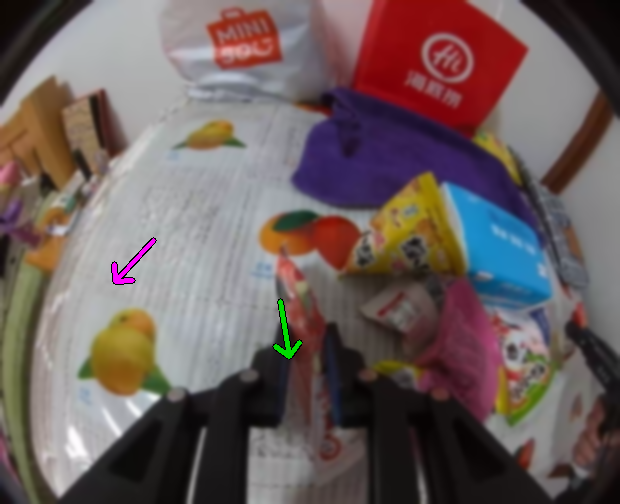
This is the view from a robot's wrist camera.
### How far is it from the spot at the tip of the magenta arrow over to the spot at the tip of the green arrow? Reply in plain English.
The distance is about 150 millimetres.

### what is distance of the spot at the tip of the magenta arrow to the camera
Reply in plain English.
Approximately 140 millimetres.

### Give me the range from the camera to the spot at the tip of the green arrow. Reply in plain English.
About 94 millimetres from the camera.

